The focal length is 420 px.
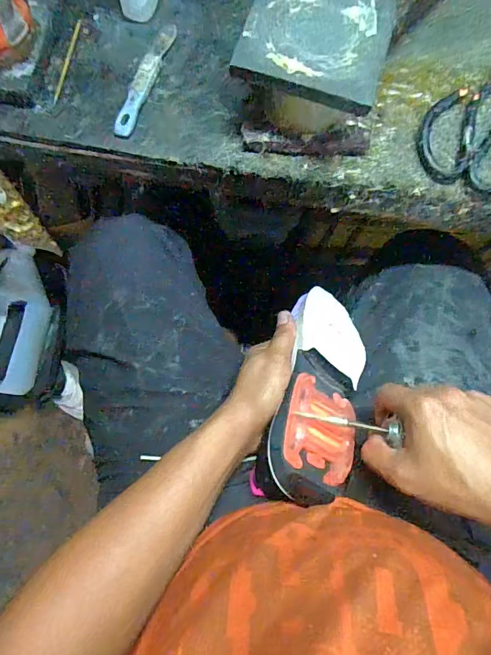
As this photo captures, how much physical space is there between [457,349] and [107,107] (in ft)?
1.383

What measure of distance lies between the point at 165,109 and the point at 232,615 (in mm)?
415

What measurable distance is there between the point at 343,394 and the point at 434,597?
0.177 m

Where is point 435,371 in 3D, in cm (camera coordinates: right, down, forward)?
(19.2, 4.4, 42.4)

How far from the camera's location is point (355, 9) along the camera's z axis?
34.3cm

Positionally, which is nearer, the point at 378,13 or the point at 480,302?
the point at 378,13

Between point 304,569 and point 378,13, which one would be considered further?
point 378,13

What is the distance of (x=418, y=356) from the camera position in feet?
1.420

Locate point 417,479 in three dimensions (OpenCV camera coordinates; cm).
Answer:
(12.9, 11.4, 31.3)

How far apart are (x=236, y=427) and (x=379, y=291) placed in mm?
251

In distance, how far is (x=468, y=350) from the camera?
1.433 feet

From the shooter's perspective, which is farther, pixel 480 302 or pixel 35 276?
pixel 35 276

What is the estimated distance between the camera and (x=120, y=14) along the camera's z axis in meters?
0.423

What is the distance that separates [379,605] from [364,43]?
40.2cm

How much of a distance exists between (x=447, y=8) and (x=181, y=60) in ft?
0.890

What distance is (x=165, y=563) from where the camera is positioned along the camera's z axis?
0.318 metres

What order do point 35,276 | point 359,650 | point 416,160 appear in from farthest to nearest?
point 35,276 > point 416,160 > point 359,650

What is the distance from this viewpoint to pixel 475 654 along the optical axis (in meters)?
0.237

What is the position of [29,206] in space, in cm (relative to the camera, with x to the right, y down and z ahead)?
(-25.7, -14.4, 49.9)

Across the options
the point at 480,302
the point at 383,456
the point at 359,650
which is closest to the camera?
the point at 359,650

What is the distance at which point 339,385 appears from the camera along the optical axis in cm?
40.3

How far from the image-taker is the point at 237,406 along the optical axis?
0.367m

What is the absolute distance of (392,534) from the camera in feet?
1.035
